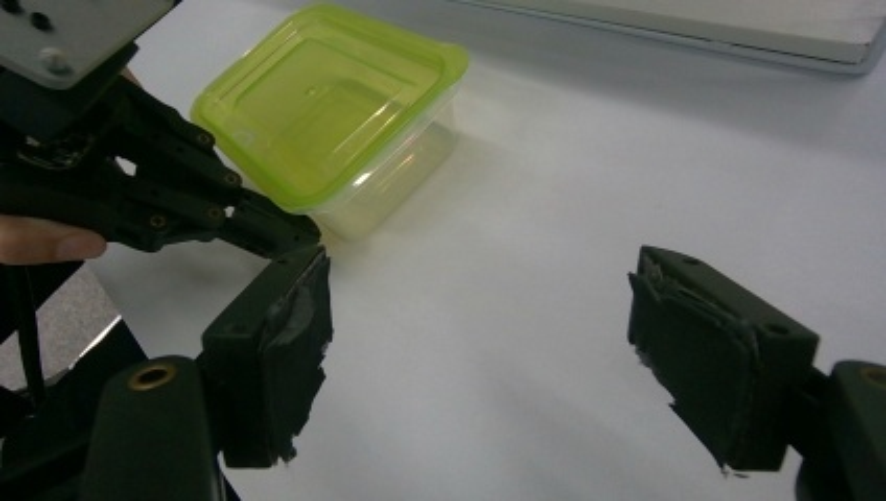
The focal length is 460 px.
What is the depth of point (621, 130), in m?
0.22
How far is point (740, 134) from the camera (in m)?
0.20
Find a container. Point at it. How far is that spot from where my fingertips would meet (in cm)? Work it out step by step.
Where the fingertips would meet: at (477, 285), depth: about 11.2 cm
Container: at (324, 111), depth: about 23.1 cm
Ahead = object depth - fingertip depth = 23.1 - 11.2 = 11.9 cm
Right of the fingertips: about -6.8 cm
Down from the fingertips: about -8.0 cm
Distance = sqrt(ahead^2 + right^2 + down^2) = sqrt(11.9^2 + (-6.8)^2 + (-8.0)^2) = 15.9 cm
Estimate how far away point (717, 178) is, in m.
0.19
